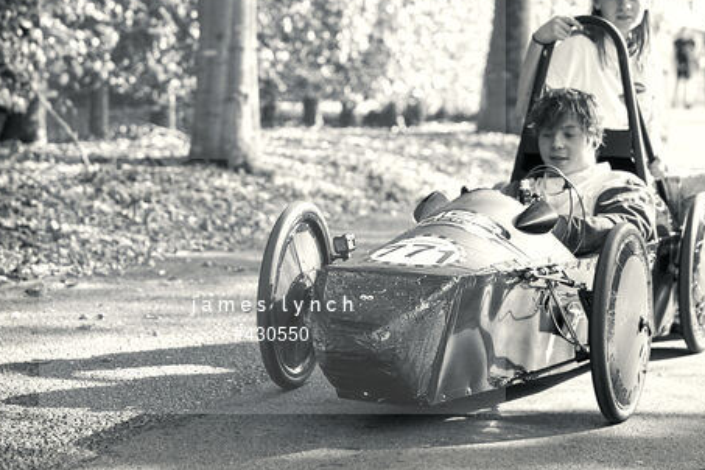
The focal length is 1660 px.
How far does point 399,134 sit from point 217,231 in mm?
7982

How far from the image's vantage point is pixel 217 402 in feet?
21.5

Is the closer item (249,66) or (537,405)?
(537,405)

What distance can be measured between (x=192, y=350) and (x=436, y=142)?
35.7 ft

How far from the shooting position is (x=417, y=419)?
6.35 meters

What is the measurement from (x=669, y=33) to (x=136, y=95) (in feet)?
111

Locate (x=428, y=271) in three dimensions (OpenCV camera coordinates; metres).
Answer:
(0.27, 0.13, 5.86)

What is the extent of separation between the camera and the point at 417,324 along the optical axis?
577cm

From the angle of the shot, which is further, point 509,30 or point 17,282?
point 509,30

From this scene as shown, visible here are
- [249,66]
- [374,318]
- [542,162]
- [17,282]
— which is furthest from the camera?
[249,66]

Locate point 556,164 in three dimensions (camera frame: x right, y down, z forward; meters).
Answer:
(0.87, -0.30, 7.09)

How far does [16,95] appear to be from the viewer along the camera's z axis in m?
13.7

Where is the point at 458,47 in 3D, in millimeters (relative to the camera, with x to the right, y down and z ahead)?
(1540, -2732, 24135)

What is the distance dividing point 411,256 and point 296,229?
0.75 m

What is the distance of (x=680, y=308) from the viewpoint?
749 cm

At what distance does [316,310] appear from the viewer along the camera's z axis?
5.97 metres

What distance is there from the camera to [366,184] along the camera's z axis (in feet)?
47.4

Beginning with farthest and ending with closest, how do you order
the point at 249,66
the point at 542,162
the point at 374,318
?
the point at 249,66
the point at 542,162
the point at 374,318

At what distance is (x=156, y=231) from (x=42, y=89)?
3.98m

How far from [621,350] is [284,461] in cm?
145

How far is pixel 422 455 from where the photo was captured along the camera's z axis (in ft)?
19.1

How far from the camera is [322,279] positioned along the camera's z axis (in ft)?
19.8
